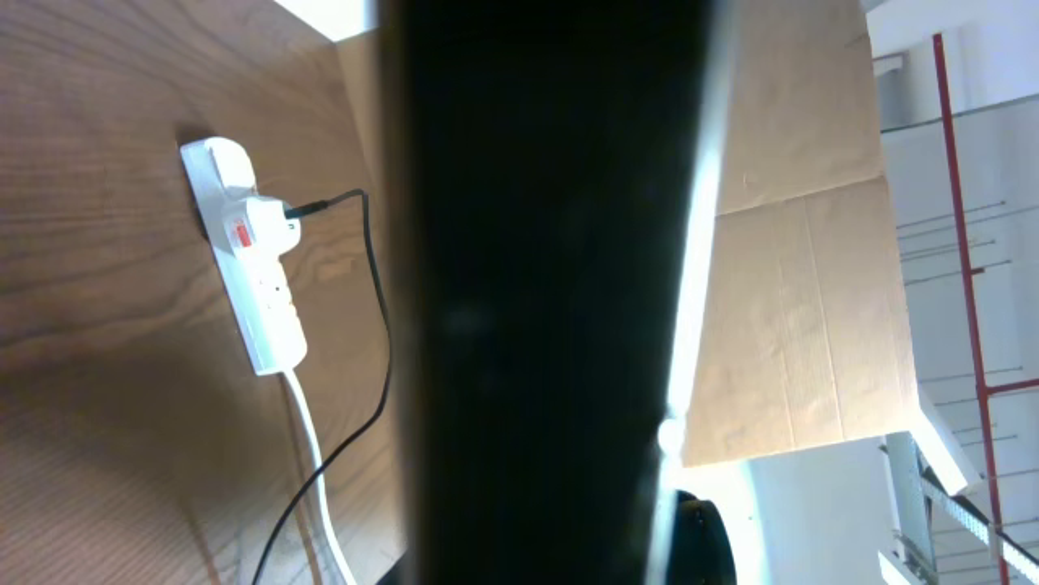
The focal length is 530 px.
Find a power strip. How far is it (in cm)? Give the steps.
Position in the image: (250, 233)
Opposite edges: (223, 139), (298, 363)
Span in the image = √((298 - 223)² + (363 - 139)²) = 236 px
True span ≈ 20.1 cm
Depth = focal length · true span / span in the image = 530 · 20.1 / 236 = 45.1 cm
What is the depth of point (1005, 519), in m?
2.916
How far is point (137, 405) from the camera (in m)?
0.333
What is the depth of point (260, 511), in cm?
42.5
